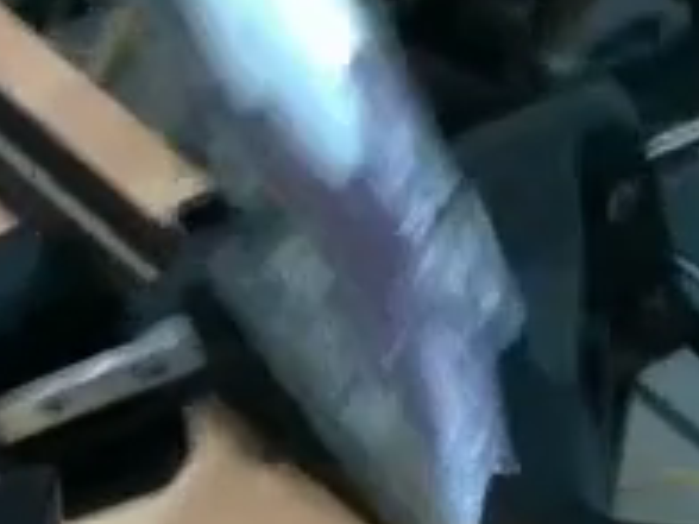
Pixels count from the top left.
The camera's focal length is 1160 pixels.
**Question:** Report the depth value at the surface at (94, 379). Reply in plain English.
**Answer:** The depth at the surface at (94, 379) is 0.200 meters.

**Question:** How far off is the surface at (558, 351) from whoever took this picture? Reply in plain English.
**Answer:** The distance between the camera and the surface at (558, 351) comes out to 0.184 meters.

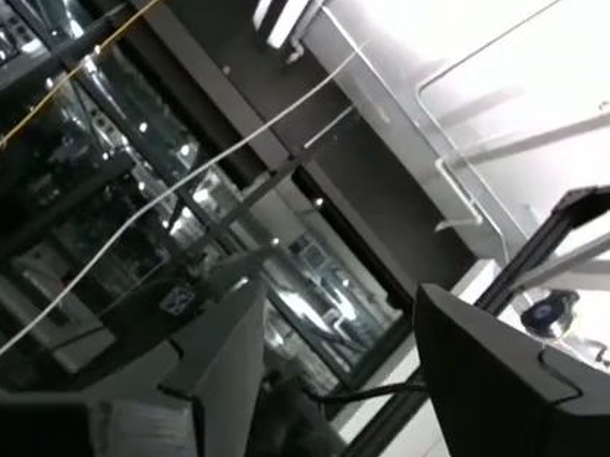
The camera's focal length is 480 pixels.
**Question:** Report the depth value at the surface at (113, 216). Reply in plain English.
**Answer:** The depth at the surface at (113, 216) is 3.270 meters.

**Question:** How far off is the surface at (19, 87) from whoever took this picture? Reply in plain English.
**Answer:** The distance between the camera and the surface at (19, 87) comes out to 3.179 meters.

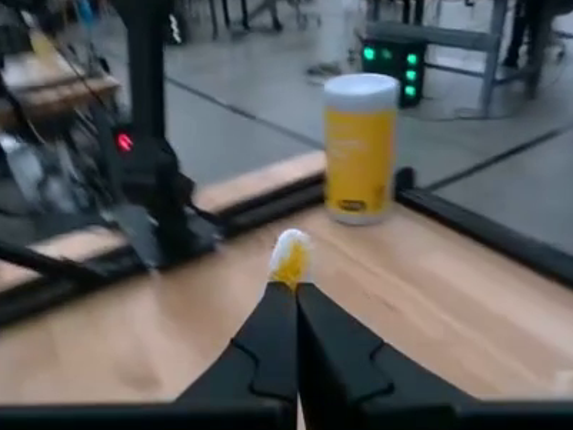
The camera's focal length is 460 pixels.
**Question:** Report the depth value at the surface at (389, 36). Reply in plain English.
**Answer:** The depth at the surface at (389, 36) is 3.564 meters.

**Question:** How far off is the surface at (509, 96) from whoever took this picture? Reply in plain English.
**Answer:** The distance between the camera and the surface at (509, 96) comes out to 3.742 meters.

